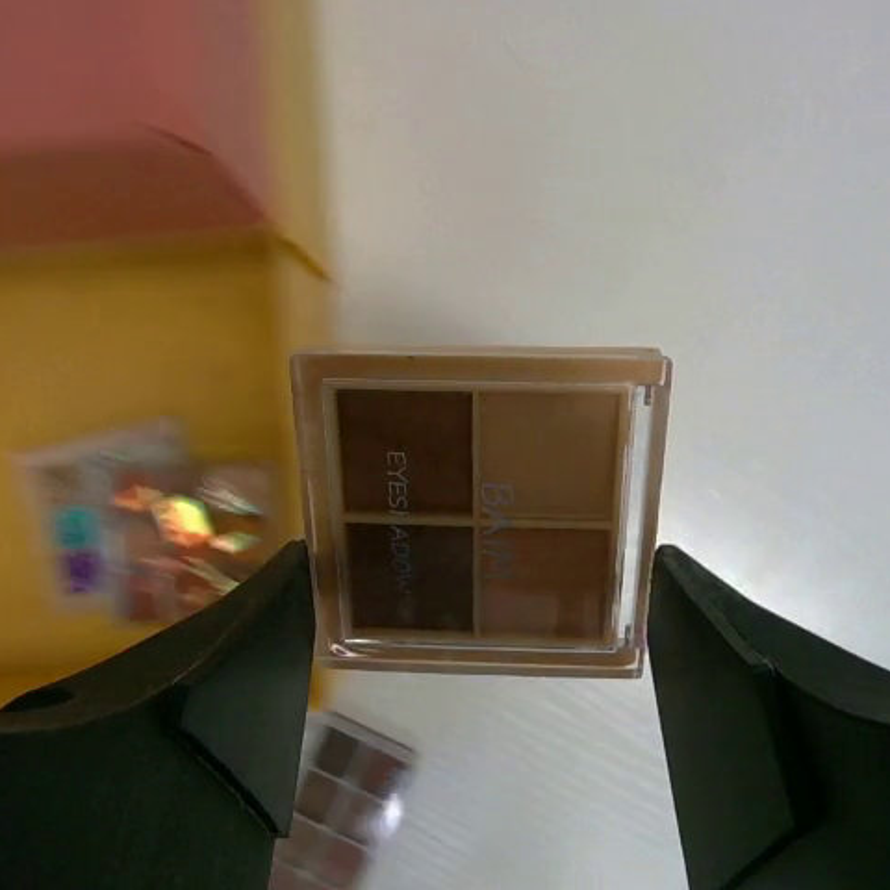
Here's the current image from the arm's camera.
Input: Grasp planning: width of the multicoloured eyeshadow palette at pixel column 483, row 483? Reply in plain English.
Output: For the multicoloured eyeshadow palette at pixel column 483, row 483, the width is 6.3 cm.
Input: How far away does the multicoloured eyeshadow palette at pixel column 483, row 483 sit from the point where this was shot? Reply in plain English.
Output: Seen from the camera, the multicoloured eyeshadow palette at pixel column 483, row 483 lies at a depth of 12.8 cm.
